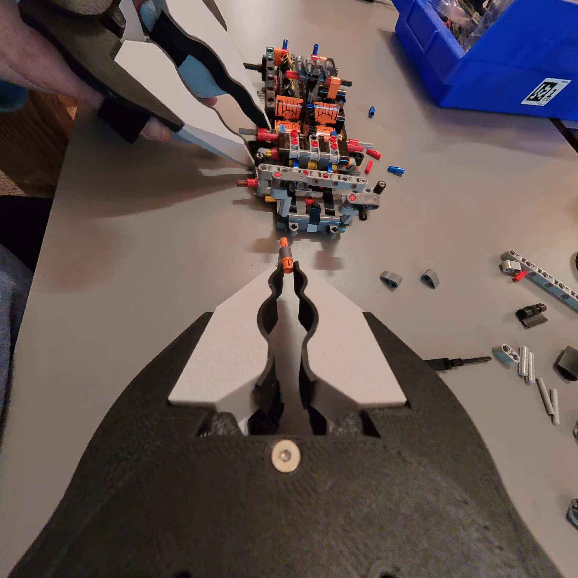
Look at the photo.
Can you tell me whether point <539, 226> or point <326, 110> is closer to the camera? Reply in plain English. Answer: Going with point <326, 110>.
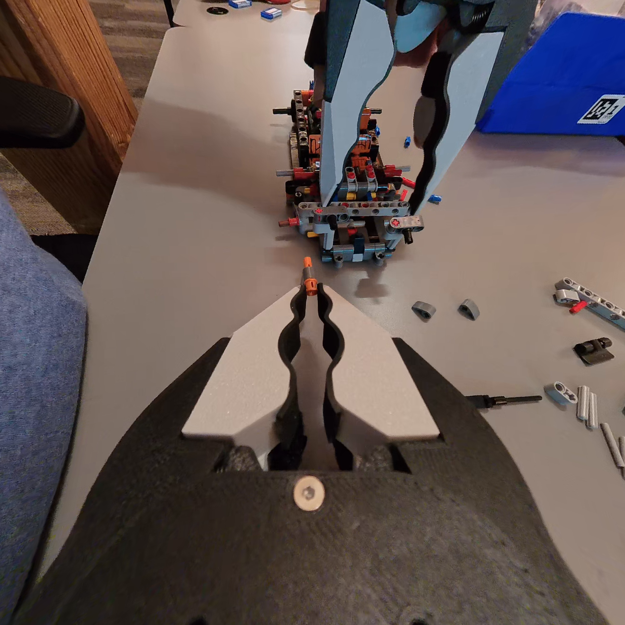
Can you tell me whether point <100, 182> or point <532, 191> is closer to the camera? Reply in plain English. Answer: Going with point <532, 191>.
